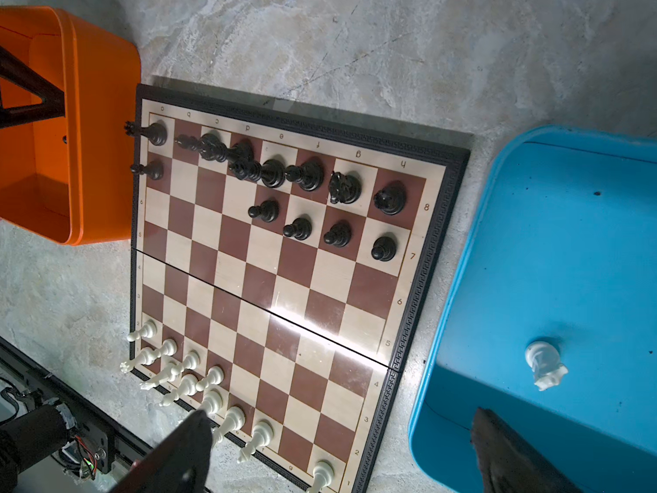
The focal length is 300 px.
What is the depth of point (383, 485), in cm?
25.1
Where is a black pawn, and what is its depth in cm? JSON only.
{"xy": [265, 212], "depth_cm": 22.2}
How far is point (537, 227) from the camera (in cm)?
17.7
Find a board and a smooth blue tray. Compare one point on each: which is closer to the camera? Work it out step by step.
Board: at (298, 313), depth ≈ 23.7 cm
Smooth blue tray: at (606, 215), depth ≈ 16.4 cm
Depths: 16.4 < 23.7
Closer to the camera: smooth blue tray
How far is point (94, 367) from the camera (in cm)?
39.4
